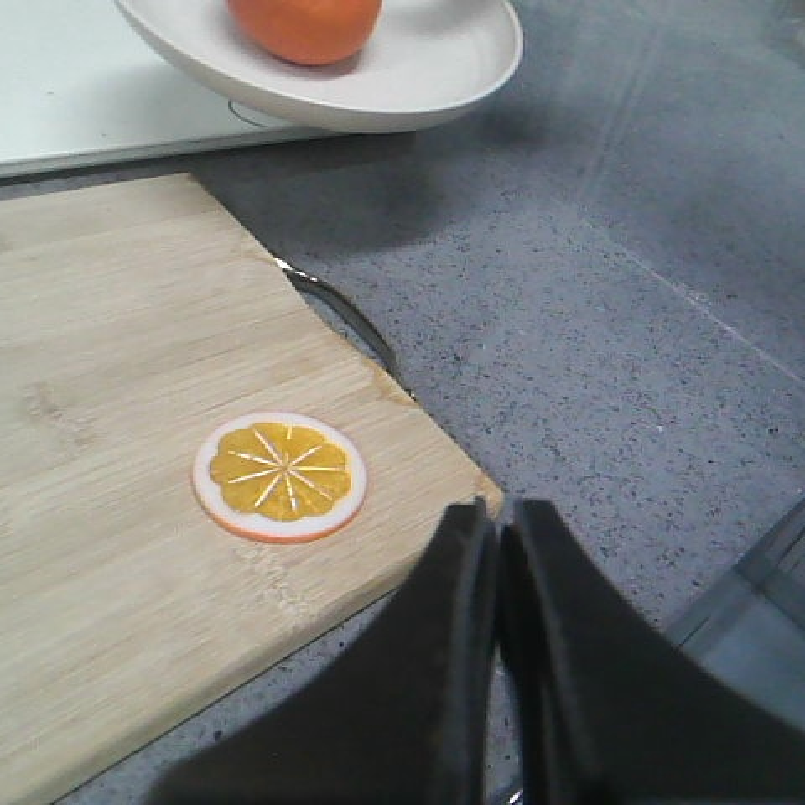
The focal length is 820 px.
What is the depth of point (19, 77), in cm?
45.4
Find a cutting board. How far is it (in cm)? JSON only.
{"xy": [129, 322], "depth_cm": 32.4}
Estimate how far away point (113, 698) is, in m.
0.23
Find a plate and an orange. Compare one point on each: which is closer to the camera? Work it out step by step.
Plate: pixel (435, 57), depth ≈ 45.0 cm
Orange: pixel (304, 32), depth ≈ 39.9 cm
Depths: 39.9 < 45.0
Closer: orange
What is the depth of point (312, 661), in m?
0.26
